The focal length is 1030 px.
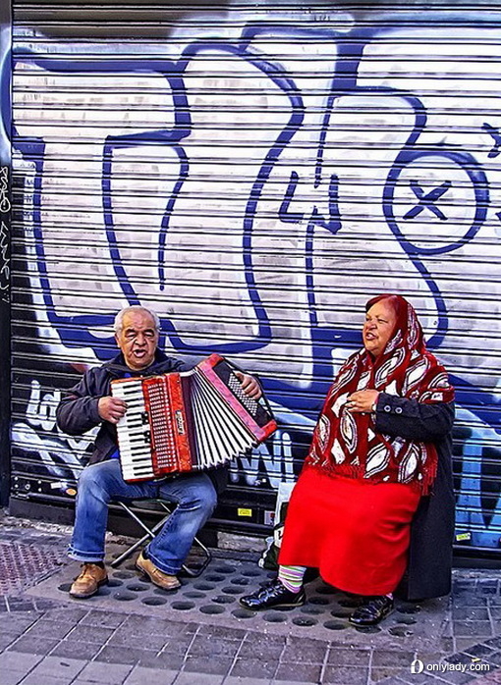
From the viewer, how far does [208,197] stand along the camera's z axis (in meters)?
5.79

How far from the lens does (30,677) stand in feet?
13.8

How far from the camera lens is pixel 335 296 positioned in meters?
5.62

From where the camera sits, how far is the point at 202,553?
5.77 m

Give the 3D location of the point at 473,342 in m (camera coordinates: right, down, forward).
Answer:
(1.18, 0.00, 5.44)

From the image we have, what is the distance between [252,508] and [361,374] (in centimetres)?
118

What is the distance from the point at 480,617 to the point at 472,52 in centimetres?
284

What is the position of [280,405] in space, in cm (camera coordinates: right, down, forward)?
(17, 35, 576)

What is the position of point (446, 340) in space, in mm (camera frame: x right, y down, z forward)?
(1038, -13, 5477)

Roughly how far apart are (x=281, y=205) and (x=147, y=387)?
1.33m

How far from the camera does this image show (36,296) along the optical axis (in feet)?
20.3

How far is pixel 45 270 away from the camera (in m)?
6.17

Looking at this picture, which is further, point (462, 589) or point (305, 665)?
point (462, 589)

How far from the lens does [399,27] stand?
541cm

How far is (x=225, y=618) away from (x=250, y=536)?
1.02 metres

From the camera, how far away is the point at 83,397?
531 centimetres

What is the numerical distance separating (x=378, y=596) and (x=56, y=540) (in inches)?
80.9

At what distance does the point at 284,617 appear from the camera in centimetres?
491

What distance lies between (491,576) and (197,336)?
2074 mm

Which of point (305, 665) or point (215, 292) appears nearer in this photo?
point (305, 665)
